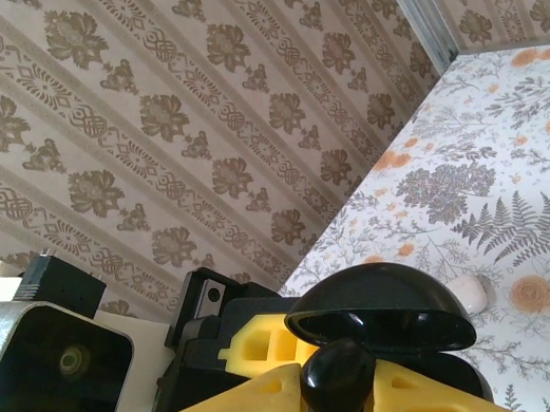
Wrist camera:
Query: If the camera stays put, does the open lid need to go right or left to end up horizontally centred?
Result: left
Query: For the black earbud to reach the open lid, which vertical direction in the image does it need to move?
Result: up
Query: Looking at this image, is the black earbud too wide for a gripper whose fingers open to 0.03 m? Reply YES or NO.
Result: NO
